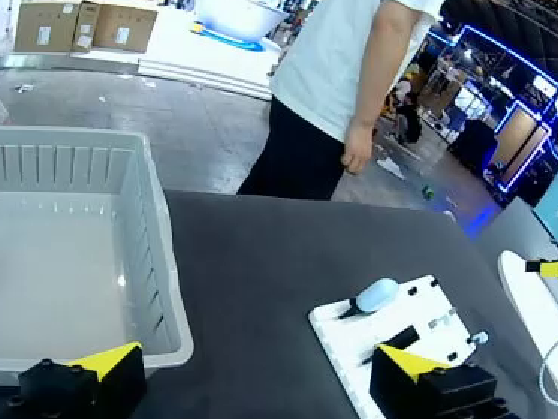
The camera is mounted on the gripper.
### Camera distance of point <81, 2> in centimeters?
169.9 centimetres

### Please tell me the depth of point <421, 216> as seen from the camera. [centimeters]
70.7 centimetres

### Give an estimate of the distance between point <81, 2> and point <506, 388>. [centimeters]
303.6 centimetres

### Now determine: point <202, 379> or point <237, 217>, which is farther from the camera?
point <237, 217>

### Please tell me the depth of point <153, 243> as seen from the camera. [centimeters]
22.6 centimetres

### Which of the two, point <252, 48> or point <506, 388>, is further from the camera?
point <252, 48>

